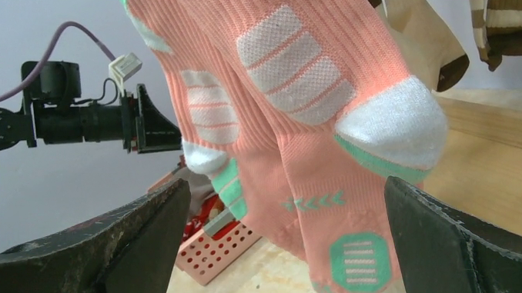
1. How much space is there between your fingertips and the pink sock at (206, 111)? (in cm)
Approximately 10 centimeters.
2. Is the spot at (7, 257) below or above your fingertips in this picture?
Below.
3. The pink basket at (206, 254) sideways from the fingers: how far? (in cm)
Left by 13 centimeters.
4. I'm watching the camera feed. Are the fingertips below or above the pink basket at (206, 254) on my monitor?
Above.
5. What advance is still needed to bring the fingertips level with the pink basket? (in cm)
Approximately 10 centimeters.
